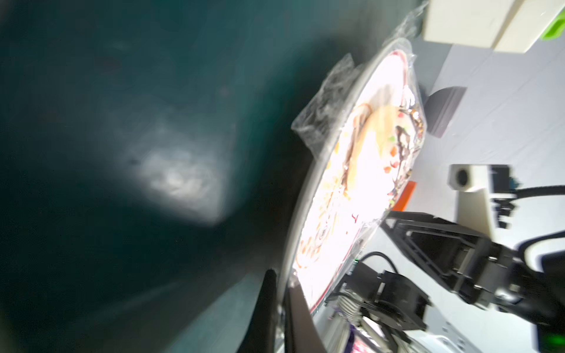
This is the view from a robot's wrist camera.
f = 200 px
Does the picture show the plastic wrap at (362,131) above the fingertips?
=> Yes.
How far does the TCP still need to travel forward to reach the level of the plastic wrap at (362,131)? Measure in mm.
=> 48 millimetres along the approach axis.
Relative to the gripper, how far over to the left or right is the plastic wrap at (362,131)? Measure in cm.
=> Approximately 4.7 centimetres right.
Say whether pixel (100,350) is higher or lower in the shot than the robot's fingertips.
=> In the shot, pixel (100,350) appears lower than the robot's fingertips.
